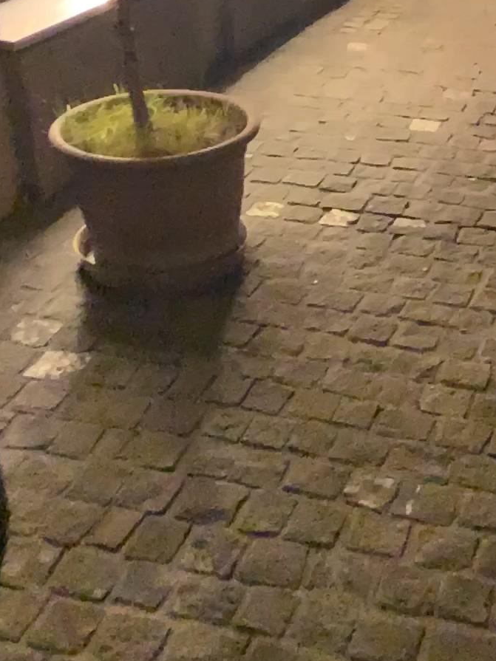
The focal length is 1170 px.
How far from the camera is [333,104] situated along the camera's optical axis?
3.90 m

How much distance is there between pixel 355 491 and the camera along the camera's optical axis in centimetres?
209

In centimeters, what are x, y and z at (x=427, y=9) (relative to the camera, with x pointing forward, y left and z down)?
(480, -75, -134)

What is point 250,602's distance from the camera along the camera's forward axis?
1867mm

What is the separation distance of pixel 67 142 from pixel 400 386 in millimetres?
931

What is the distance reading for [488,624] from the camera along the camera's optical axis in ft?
5.89

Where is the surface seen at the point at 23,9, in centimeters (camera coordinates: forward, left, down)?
(324, 62, -89)

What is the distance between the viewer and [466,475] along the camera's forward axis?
211 cm

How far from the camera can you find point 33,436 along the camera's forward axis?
227 centimetres

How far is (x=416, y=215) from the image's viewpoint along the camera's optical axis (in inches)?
122

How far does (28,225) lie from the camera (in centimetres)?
308

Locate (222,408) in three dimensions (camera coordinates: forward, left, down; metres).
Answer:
(2.33, 0.05, 0.15)

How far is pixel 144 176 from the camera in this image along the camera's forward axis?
2.56 metres
